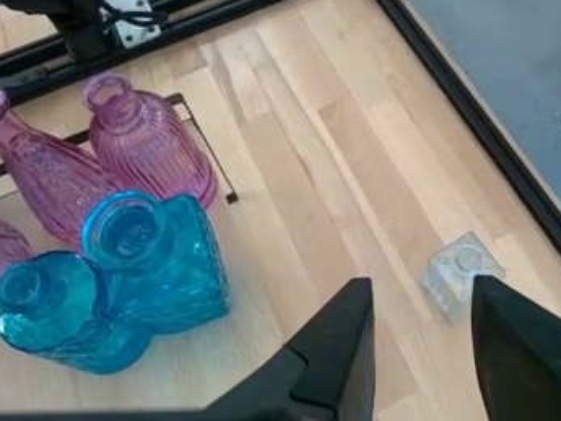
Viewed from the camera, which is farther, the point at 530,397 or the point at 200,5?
the point at 200,5

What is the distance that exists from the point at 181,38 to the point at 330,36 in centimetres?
19.9

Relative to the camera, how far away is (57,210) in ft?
1.301

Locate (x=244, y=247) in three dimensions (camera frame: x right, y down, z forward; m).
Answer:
(-0.036, 0.040, 0.580)

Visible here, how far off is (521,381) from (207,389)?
331 mm

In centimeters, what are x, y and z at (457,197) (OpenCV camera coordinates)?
(19.5, -1.4, 55.8)

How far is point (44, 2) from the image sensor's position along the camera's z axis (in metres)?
0.611

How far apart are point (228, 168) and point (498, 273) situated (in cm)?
32.8

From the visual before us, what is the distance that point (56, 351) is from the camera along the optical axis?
331 millimetres

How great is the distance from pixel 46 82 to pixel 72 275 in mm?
474

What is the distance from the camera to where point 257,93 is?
67.0 centimetres

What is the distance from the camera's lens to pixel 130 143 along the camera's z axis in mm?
364

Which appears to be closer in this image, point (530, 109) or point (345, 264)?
point (345, 264)

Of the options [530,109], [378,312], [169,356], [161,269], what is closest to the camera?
[161,269]

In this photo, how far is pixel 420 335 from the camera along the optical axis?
19.75 inches

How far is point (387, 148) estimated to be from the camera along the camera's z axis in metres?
0.601

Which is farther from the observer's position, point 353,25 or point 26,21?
point 26,21

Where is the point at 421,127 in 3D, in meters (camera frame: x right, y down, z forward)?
(0.167, -0.098, 0.606)

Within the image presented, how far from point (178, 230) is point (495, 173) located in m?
0.389

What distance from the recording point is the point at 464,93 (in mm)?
609

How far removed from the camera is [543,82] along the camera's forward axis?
5.256 feet

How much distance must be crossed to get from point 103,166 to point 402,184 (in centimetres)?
32.0

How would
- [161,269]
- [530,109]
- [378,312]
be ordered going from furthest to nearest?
[530,109]
[378,312]
[161,269]
